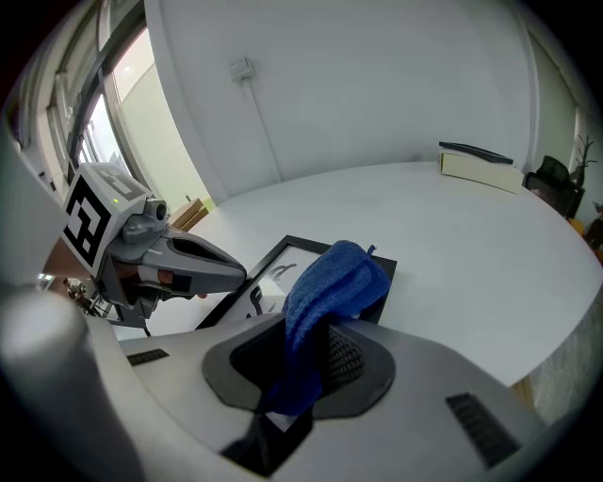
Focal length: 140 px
How far from the camera would you say the blue cloth at pixel <334, 281> is? Roughly is fine. Reply in plain English. It's 10 centimetres away.
hey which is further back, point <353, 251> or point <358, 176>
Reply in plain English. Point <358, 176> is further.
quick q: point <415, 149> farther from cam than point <368, 238>? (Y/N) Y.
Which is the more distant of point <317, 217> and point <368, 141>? Reply in plain English. Farther: point <368, 141>
The blue cloth at pixel <334, 281> and point <415, 149>: distance? Roughly is fine. Reply in plain English. Just about 73 centimetres.
What's the camera's distance to point <247, 245>? Roughly is fine. Reply in plain English. 26 centimetres or so.
How far off is point <247, 245> from point <358, 176>? Roughly is fine. Reply in plain English. Straight line: 36 centimetres.
